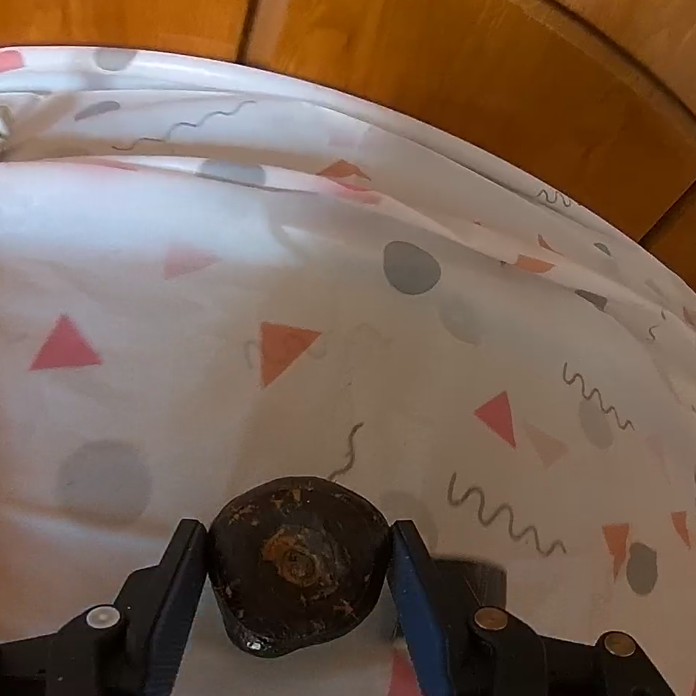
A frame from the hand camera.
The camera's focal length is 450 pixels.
Side to side, the width of the dark fruit at (300, 550) is about 1.7 inches.
The dark fruit at (300, 550) is at a depth of 3.9 inches.
